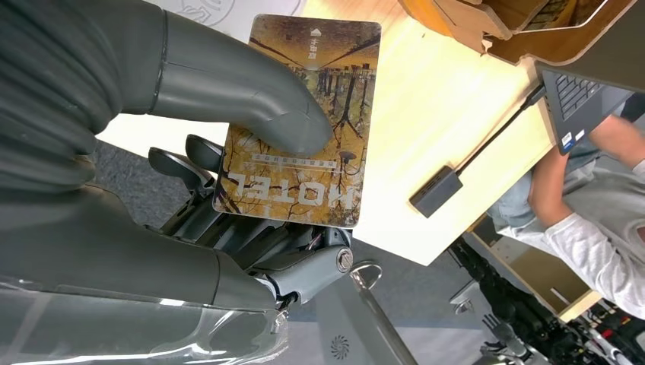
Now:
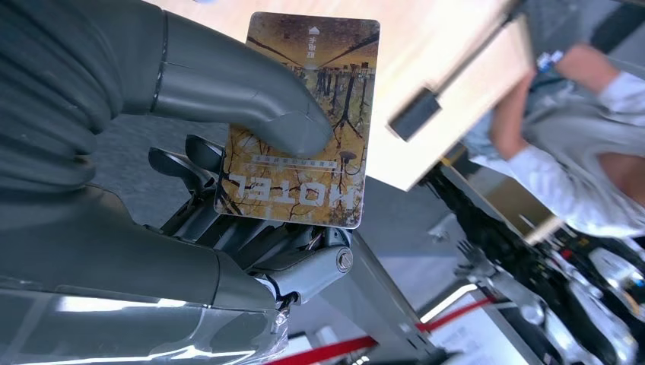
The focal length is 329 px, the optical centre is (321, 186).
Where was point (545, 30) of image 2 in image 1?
[566, 112]
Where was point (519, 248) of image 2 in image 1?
[553, 326]
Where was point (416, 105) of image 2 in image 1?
[438, 182]
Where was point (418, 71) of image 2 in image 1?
[439, 153]
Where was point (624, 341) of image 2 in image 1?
out of view
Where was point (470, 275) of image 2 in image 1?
[499, 354]
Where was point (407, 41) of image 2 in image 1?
[428, 123]
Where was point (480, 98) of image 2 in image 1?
[503, 174]
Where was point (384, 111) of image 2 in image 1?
[405, 188]
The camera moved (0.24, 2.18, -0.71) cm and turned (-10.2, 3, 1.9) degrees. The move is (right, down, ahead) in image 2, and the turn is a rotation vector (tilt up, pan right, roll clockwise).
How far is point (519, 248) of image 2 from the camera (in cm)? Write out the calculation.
Same point in image 1: (553, 326)
Lens distortion: small
Without the rotation = (553, 326) rotated by (10.2, -3, -1.9) degrees = (520, 251)
Parallax in y = 251 - 248 = 3 px, too small to triangulate
Estimated depth: about 173.8 cm
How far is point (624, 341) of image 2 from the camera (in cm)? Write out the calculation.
Same point in image 1: out of view, so can't triangulate
Estimated depth: about 142.5 cm
